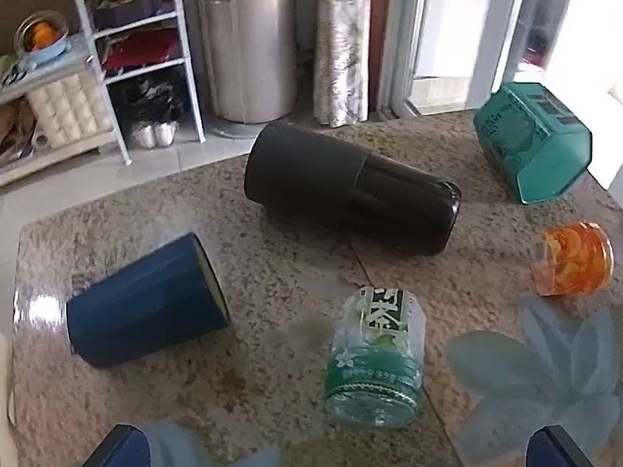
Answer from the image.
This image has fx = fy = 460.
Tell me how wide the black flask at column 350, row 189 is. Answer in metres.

About 0.071 m.

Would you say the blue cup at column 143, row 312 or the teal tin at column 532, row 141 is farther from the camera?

The teal tin.

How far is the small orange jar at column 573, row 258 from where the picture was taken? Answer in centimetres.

About 34.5 cm.

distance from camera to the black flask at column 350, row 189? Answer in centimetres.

About 35.7 cm.

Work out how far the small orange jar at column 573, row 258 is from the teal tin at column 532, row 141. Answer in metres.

About 0.123 m.

